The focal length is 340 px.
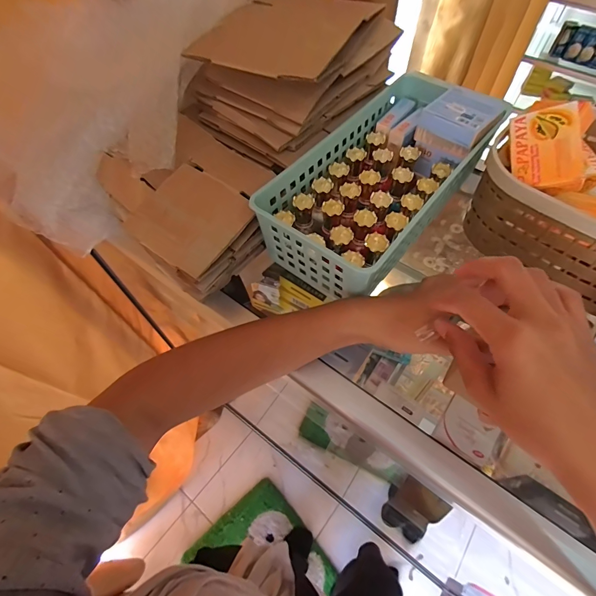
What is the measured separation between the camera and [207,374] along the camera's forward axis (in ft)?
0.956

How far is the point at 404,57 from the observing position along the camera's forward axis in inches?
34.67

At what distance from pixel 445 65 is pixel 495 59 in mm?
296

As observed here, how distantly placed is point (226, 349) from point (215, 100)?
0.996 feet

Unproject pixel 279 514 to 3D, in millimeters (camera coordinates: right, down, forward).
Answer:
(-62, 709, 1125)

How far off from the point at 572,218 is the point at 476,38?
807 millimetres

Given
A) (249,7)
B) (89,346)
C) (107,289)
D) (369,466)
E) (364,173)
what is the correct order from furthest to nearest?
(369,466), (107,289), (89,346), (249,7), (364,173)

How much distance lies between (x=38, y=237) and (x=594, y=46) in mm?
1750

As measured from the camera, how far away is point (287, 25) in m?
0.384

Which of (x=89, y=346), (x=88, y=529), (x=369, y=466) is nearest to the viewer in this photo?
(x=88, y=529)

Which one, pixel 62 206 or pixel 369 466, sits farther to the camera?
pixel 369 466

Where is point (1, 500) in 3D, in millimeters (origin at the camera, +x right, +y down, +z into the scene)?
(-172, 118, 199)

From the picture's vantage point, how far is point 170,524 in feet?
3.744

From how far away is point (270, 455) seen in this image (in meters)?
1.245

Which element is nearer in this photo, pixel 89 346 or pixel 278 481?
pixel 89 346

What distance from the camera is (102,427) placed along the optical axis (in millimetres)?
241

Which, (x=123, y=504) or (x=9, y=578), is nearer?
(x=9, y=578)

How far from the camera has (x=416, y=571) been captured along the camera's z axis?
106.3cm

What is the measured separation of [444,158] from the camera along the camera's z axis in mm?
386

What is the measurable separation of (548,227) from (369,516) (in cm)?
111.4

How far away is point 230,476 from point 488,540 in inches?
33.60

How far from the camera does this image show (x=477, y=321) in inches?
8.24

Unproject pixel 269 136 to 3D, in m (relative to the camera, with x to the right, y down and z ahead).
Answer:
(-0.032, -0.178, 0.379)
